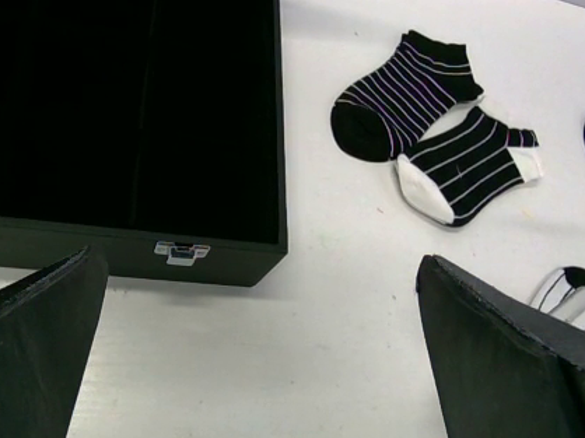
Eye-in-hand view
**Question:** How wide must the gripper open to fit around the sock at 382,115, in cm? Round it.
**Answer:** Roughly 8 centimeters.

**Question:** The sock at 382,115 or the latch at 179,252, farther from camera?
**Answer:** It would be the sock.

